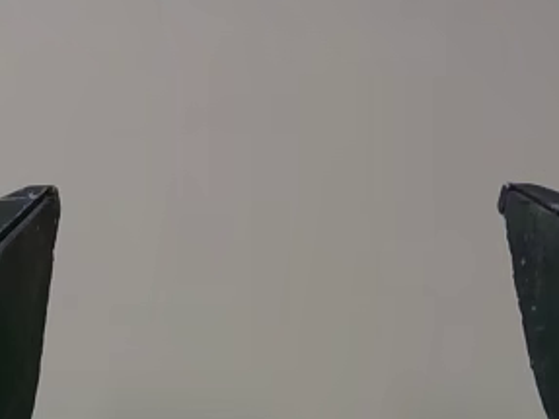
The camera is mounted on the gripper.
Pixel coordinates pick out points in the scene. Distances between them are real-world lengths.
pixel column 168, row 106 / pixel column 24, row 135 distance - 55mm
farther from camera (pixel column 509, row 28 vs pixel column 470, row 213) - pixel column 509, row 28
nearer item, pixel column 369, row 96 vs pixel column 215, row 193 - pixel column 215, row 193
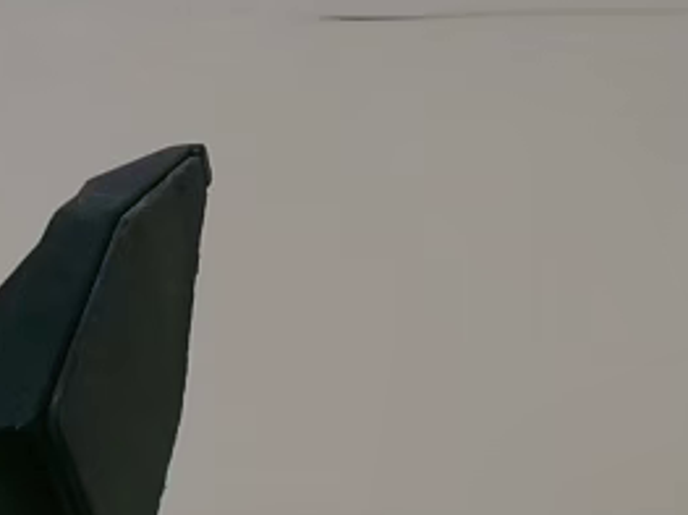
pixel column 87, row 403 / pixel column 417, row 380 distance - 168mm
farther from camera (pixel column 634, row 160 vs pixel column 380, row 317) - pixel column 634, row 160
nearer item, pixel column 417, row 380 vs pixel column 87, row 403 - pixel column 87, row 403
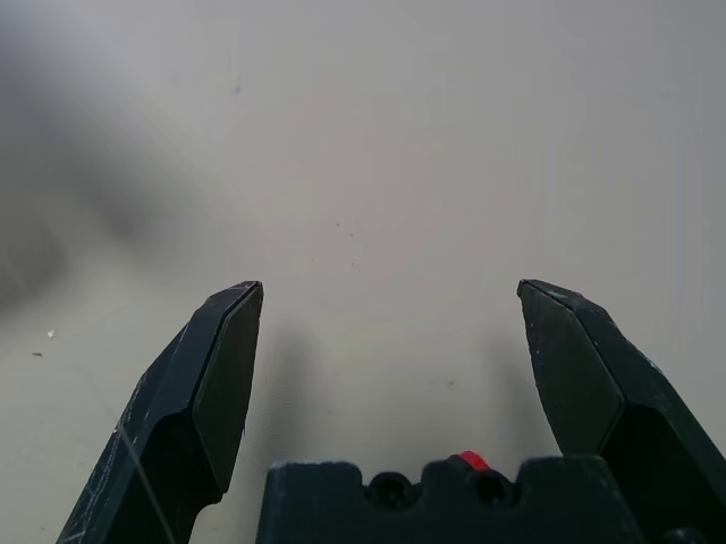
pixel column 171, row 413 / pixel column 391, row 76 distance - 184mm
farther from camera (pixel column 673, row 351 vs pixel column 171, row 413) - pixel column 673, row 351
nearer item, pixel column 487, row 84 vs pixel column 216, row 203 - pixel column 216, row 203
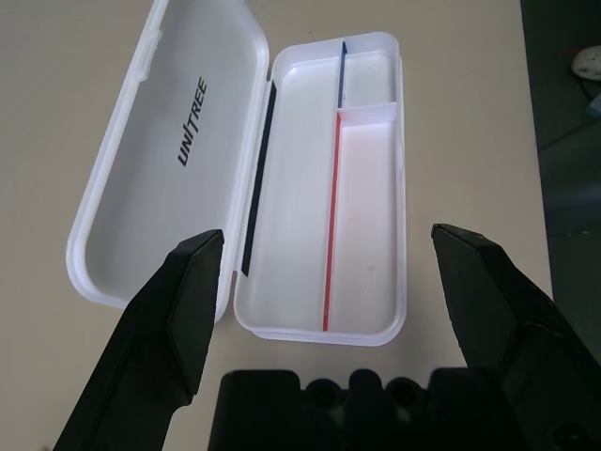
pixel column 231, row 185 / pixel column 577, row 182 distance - 321mm
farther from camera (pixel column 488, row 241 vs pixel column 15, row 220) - pixel column 15, row 220
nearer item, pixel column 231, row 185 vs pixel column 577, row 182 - pixel column 231, row 185
